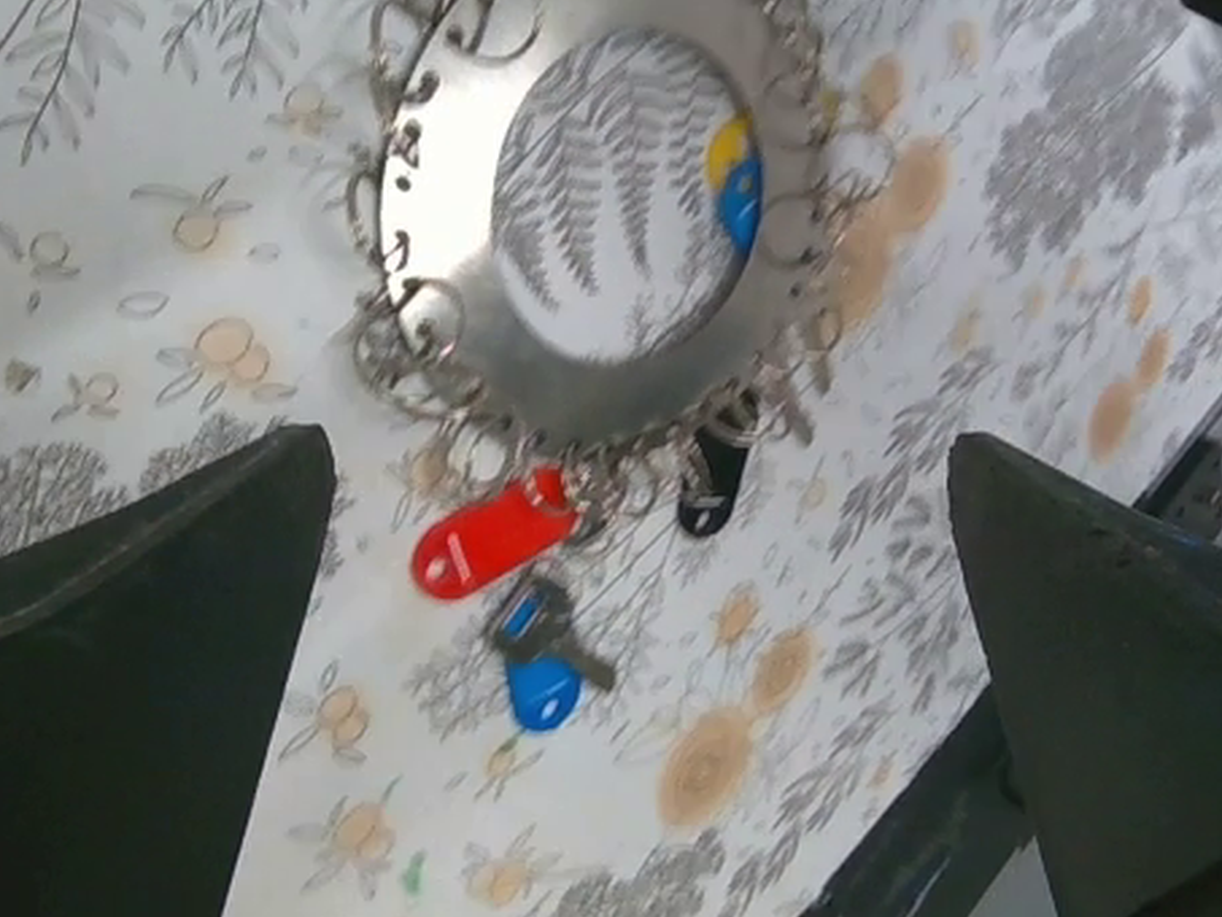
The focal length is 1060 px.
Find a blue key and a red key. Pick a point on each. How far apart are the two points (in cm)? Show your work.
Blue key: at (740, 198), depth ≈ 29.7 cm
Red key: at (495, 535), depth ≈ 26.9 cm
Offset in the image plane ≈ 11.0 cm
Depth offset = 29.7 - 26.9 = 2.8 cm
Total distance = √(offset in the image plane² + depth offset²) = √(11.0² + 2.8²) = 11.4 cm
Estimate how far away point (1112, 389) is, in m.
0.483
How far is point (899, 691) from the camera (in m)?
0.420
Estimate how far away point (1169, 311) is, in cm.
50.3
